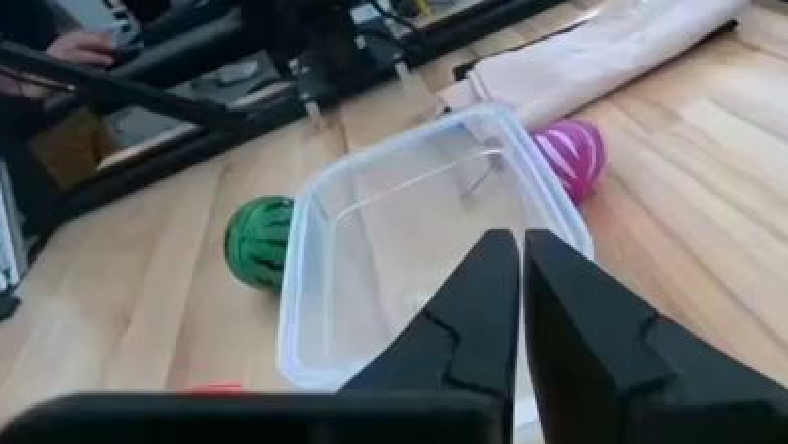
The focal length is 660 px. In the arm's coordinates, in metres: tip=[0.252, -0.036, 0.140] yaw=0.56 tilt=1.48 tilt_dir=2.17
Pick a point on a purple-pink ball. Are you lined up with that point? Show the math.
Purple-pink ball: at (570, 140)
Going straight down, the gripper lands: below the image
Error right in the image ≈ 0.012 m
Error up in the image ≈ 0.262 m
Image right, in the arm's axes = (cos(yaw), sin(yaw)) = (cos(0.56), sin(0.56)) = (0.847, 0.531)
Image up, in the arm's axes = (-sin(yaw), cos(yaw)) = (-0.531, 0.847)
Move = error right × image right + error up × image up = 0.012 × (0.847, 0.531) + 0.262 × (-0.531, 0.847) = (-0.129, 0.228) m
Goal = tip + move = (0.252, -0.036) + (-0.129, 0.228) = (0.123, 0.192) m
Distance to move = √((-0.129)² + 0.228²) = 0.262 m
Lined up (within 0.02 m)? 0.262 ≥ 0.02, so no
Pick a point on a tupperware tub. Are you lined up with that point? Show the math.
Tupperware tub: at (398, 207)
Going straight down, the gripper lands: below the image
Error right in the image ≈ -0.091 m
Error up in the image ≈ 0.230 m
Image right, in the arm's axes = (cos(yaw), sin(yaw)) = (cos(0.56), sin(0.56)) = (0.847, 0.531)
Image up, in the arm's axes = (-sin(yaw), cos(yaw)) = (-0.531, 0.847)
Move = error right × image right + error up × image up = -0.091 × (0.847, 0.531) + 0.230 × (-0.531, 0.847) = (-0.199, 0.146) m
Goal = tip + move = (0.252, -0.036) + (-0.199, 0.146) = (0.053, 0.110) m
Distance to move = √((-0.199)² + 0.146²) = 0.247 m
Lined up (within 0.02 m)? 0.247 ≥ 0.02, so no
